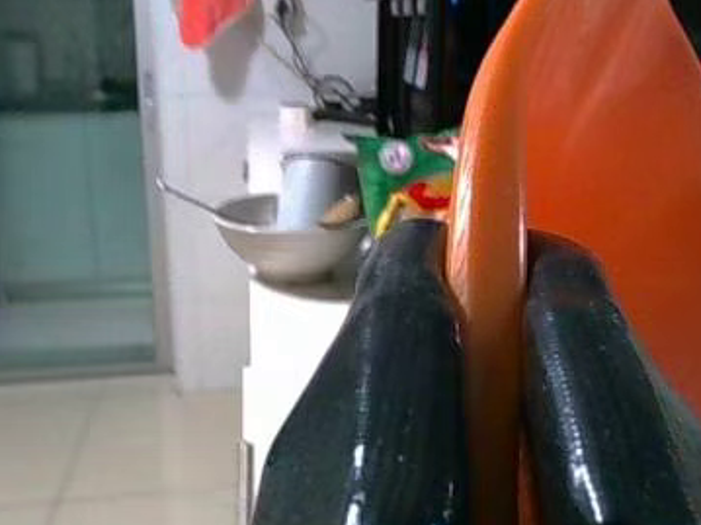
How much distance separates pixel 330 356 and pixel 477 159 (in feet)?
0.096

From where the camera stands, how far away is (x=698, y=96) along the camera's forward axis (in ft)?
0.540

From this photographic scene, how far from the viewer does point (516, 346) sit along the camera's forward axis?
0.074m

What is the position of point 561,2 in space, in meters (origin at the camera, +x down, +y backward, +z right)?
(-0.039, -0.115, 0.032)

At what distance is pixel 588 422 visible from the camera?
0.200 feet

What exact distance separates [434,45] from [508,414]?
628 millimetres

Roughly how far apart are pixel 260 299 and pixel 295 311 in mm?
46

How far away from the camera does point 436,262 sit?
0.265ft

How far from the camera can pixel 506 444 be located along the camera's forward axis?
7.0cm

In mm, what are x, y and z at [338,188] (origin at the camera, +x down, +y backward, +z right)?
(-66, -710, -10)

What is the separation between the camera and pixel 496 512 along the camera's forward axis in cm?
6.9

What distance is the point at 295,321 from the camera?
645 mm

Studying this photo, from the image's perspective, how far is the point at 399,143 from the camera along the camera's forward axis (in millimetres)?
601

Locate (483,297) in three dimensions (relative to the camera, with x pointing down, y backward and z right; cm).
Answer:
(0.3, -7.6, 1.3)

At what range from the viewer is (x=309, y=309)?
2.191 ft
